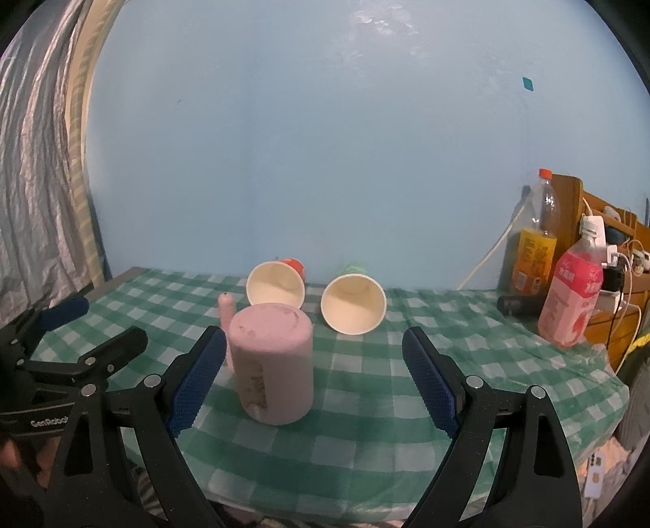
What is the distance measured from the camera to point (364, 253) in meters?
0.451

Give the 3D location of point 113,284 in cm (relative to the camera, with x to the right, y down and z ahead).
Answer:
(-44.9, 4.6, 42.5)

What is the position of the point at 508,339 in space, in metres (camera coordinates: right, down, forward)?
(0.283, 0.112, 0.277)

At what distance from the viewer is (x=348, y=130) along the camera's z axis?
38.2 centimetres

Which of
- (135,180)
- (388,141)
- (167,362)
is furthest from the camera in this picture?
(135,180)

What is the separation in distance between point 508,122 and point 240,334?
1.837 ft

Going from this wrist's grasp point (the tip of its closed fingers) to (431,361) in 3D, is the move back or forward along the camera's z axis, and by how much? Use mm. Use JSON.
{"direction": "back", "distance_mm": 47}

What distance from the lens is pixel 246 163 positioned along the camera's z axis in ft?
1.384

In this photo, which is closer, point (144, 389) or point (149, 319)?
point (144, 389)

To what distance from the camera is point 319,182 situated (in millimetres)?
420

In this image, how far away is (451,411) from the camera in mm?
60

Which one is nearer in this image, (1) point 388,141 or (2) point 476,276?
(1) point 388,141

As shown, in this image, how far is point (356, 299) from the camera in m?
0.386

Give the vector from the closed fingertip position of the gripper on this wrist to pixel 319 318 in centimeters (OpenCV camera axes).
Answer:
(0.5, 4.4, 23.5)

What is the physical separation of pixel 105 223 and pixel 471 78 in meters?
0.931

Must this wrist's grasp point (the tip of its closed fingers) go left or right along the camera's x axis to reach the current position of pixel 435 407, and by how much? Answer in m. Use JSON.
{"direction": "right", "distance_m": 0.041}

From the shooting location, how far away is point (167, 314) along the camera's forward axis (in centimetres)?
34.9

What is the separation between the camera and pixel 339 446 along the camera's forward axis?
0.551ft

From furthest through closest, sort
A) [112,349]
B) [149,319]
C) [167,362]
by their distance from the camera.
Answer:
[149,319] → [167,362] → [112,349]

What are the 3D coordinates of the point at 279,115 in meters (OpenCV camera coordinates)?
(-0.064, -0.262, 0.385)

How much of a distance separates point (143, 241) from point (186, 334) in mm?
350

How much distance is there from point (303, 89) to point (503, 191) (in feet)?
1.372

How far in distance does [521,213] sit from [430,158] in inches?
9.08

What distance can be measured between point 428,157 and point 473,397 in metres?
0.417

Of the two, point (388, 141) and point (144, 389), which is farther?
point (388, 141)

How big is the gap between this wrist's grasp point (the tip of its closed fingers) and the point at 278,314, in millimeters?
73

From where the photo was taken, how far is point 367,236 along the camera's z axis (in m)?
0.441
